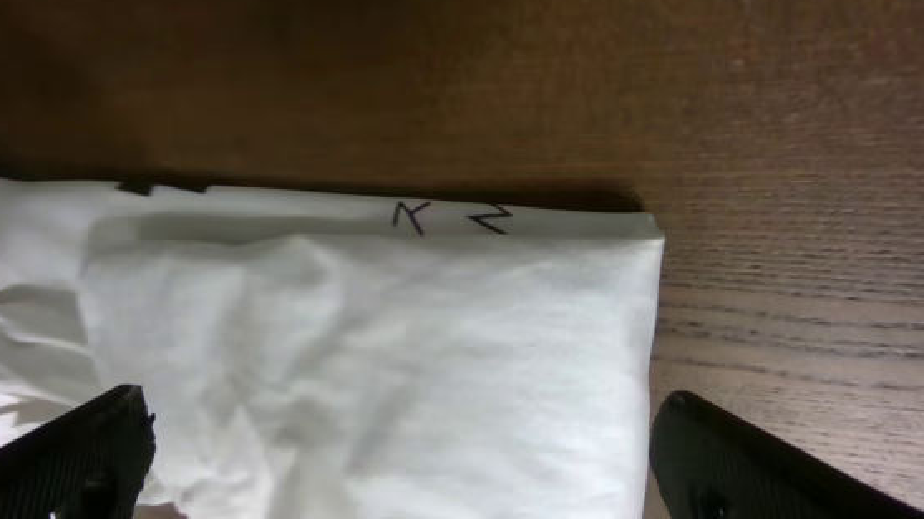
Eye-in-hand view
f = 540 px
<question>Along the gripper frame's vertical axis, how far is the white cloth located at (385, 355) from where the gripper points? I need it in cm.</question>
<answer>down: 5.1cm</answer>
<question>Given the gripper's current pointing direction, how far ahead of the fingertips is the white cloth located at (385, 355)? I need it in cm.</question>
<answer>7.9cm</answer>
